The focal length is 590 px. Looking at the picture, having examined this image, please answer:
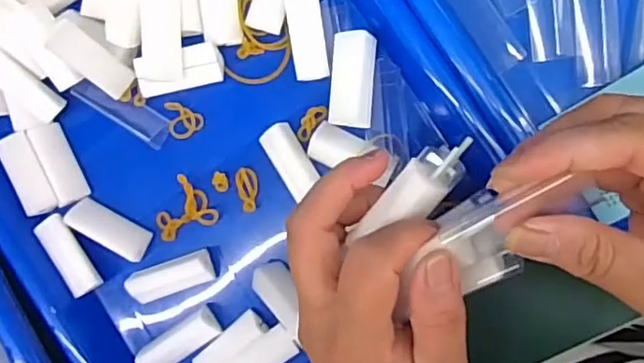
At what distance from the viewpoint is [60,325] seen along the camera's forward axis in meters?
0.320

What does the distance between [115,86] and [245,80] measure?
0.070 meters

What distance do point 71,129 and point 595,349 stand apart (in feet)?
1.035

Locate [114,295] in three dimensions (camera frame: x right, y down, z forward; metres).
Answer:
(-0.119, 0.065, 0.340)

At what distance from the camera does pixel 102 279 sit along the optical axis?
0.338 metres

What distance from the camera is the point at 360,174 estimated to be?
0.776 feet

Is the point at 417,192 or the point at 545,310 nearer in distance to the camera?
the point at 417,192

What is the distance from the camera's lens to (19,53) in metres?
0.318

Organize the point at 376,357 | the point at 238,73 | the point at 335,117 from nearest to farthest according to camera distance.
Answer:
the point at 376,357 → the point at 335,117 → the point at 238,73

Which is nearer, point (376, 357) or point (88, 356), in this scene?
point (376, 357)

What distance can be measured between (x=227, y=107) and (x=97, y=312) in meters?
0.136

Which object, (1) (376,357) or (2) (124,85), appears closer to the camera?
(1) (376,357)

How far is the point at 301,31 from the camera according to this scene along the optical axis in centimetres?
30.4

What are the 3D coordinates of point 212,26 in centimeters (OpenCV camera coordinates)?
(-5.9, -8.3, 31.9)

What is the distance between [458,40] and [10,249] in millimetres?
265

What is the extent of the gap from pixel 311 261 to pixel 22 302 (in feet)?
0.613

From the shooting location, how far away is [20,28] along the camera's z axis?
311 mm

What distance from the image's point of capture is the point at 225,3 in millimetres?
320

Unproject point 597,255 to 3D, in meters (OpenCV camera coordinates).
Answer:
(0.089, 0.024, 0.192)

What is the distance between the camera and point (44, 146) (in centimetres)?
33.3

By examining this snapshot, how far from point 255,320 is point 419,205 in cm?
13.6

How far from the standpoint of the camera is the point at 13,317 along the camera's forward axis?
318 mm

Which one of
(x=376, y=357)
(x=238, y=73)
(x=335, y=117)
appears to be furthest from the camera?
(x=238, y=73)
